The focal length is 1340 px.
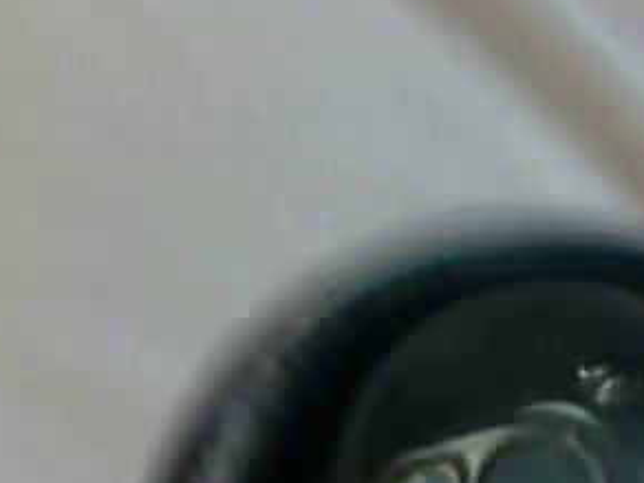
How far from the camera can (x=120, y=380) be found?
249 mm

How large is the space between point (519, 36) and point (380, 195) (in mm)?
37

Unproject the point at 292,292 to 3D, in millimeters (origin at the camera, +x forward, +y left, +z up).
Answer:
(243, 5, -9)

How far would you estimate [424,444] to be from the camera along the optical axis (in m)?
0.20

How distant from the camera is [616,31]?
234 mm

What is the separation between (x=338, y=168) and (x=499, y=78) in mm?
33

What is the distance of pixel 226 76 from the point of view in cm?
24.6

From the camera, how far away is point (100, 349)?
0.818 ft

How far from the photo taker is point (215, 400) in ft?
0.80

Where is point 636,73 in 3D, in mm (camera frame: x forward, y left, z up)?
(233, -55, 30)

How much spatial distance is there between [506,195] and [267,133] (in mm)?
44

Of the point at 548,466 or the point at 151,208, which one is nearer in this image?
the point at 548,466

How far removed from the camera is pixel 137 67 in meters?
0.25

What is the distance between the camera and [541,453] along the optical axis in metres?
0.19

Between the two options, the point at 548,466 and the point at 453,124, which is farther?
the point at 453,124

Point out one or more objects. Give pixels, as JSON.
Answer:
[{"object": "black wire-mesh cup", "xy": [230, 481]}]
